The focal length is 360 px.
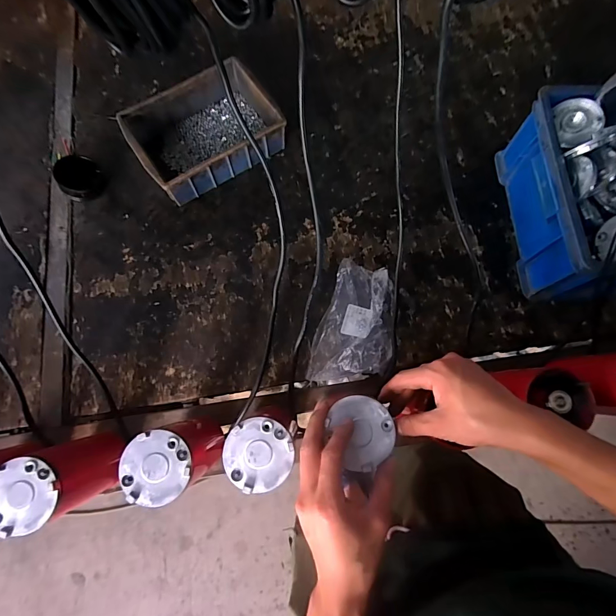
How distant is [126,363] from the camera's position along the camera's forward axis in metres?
0.580

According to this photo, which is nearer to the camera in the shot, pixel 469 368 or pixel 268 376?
pixel 469 368

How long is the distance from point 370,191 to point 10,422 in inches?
27.64

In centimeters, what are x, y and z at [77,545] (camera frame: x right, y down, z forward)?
(-77.6, 80.0, 122.4)

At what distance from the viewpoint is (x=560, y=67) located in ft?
2.490

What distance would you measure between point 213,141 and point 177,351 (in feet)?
1.322

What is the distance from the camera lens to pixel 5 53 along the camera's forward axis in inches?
30.64

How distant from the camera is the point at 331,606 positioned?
31.4 cm

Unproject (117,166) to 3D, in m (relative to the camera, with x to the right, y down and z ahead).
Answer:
(-0.356, -0.265, 0.678)

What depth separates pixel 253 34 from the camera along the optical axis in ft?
2.602

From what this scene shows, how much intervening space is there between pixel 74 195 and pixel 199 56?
0.403 metres

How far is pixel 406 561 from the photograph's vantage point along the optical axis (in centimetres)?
40.7

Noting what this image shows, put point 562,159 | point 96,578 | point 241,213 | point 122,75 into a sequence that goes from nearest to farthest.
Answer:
point 562,159 → point 241,213 → point 122,75 → point 96,578

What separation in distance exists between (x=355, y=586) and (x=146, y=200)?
0.650 metres

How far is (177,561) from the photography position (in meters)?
1.205

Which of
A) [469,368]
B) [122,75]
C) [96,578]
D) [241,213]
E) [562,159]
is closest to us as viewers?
[469,368]

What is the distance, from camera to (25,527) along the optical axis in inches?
14.73

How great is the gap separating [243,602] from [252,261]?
1215 millimetres

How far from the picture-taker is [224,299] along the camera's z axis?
2.001 feet

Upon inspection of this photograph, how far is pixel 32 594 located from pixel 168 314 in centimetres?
129.7

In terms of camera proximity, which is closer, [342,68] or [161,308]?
[161,308]

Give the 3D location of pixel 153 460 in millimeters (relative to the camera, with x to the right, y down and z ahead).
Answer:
(-164, 162, 385)

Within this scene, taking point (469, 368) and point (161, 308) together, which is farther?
point (161, 308)
